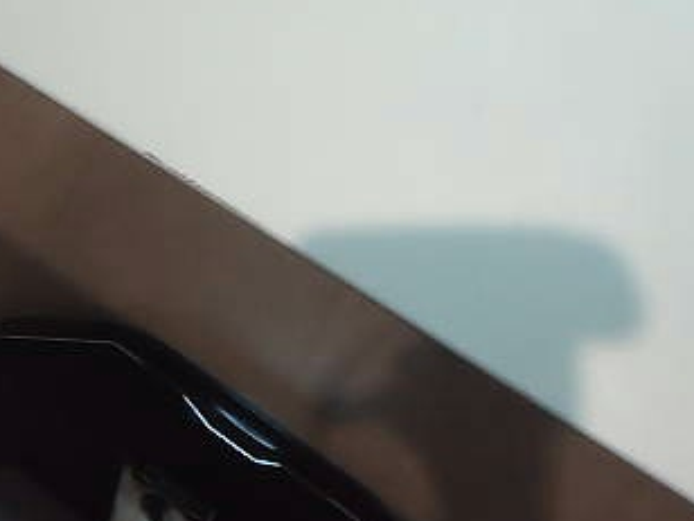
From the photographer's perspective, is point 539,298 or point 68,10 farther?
point 68,10

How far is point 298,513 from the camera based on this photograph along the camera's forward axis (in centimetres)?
89.5

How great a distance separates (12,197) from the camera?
3.510 ft

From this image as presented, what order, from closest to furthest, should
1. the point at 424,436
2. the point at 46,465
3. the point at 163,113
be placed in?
the point at 163,113
the point at 46,465
the point at 424,436

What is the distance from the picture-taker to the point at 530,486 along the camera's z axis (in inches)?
38.89

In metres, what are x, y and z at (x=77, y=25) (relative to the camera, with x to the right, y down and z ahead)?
(-0.078, -0.068, 0.289)

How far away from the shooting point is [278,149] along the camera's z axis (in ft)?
0.909

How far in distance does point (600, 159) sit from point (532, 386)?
0.060 m

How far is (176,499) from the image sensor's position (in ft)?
2.959

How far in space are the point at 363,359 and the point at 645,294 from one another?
76.0 cm

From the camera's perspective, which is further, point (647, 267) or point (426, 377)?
point (426, 377)

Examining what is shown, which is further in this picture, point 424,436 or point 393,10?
point 424,436

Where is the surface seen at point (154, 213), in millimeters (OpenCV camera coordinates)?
(-199, -48, 1049)

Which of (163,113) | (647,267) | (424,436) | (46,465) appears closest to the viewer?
(647,267)

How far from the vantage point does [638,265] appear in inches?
10.34

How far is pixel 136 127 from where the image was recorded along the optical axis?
283 millimetres

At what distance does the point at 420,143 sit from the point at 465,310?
0.045 meters

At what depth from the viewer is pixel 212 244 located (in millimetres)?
1038

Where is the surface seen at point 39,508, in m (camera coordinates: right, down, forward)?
(-0.250, 0.201, 0.839)

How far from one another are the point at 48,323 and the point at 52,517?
223mm

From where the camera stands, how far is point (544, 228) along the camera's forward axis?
26.6cm

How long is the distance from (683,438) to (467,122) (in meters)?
0.092

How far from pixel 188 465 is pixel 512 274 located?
687 mm
